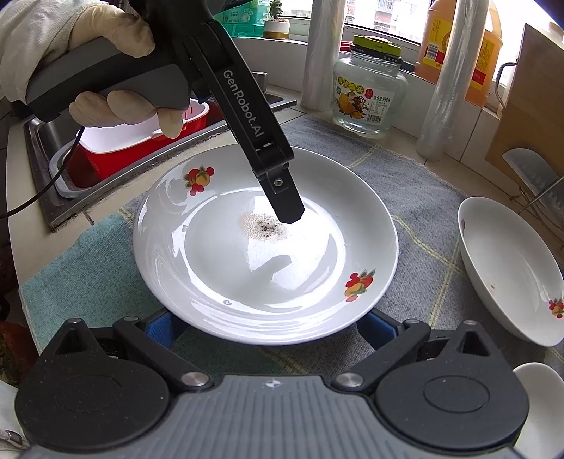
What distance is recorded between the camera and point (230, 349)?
0.137 meters

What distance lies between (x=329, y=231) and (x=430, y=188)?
0.168 metres

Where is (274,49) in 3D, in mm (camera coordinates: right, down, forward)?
(3, -396, 435)

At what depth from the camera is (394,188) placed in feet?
0.833

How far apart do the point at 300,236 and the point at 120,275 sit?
0.132 meters

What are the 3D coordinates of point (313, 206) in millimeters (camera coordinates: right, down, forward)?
(31, -28, 198)

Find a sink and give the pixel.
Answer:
(49,165)

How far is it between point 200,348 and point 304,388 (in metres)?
0.098

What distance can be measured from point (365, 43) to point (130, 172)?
1.088ft

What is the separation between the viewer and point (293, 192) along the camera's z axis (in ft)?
0.465

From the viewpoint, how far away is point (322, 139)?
12.41 inches

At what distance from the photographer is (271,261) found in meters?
0.166

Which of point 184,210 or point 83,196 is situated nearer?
point 184,210

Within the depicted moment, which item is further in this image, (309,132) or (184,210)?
(309,132)

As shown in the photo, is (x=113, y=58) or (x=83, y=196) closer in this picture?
(x=113, y=58)

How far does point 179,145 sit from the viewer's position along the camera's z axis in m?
0.277

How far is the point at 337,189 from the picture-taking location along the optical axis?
19.4cm

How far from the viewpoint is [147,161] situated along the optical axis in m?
0.253
